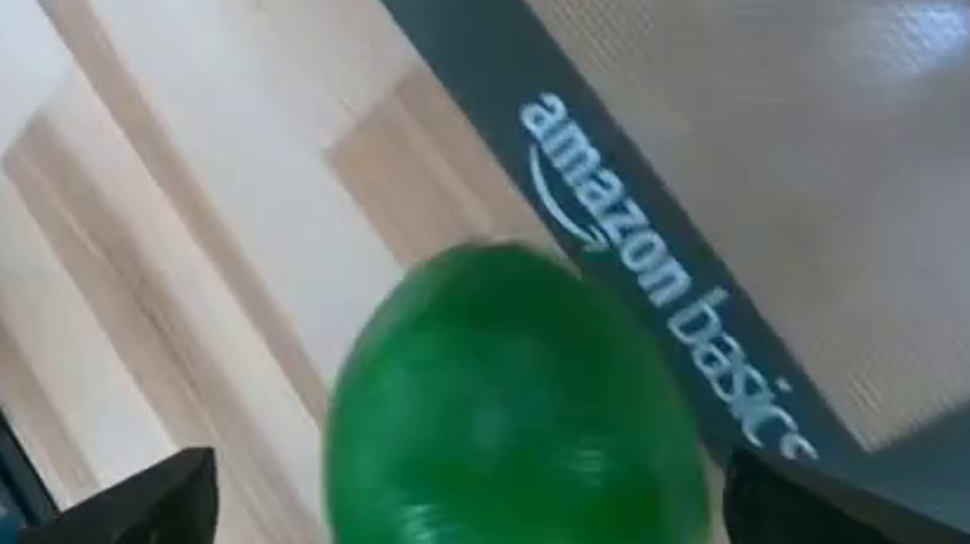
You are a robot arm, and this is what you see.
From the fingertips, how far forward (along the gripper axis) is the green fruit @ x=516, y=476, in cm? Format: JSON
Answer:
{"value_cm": 1.0}
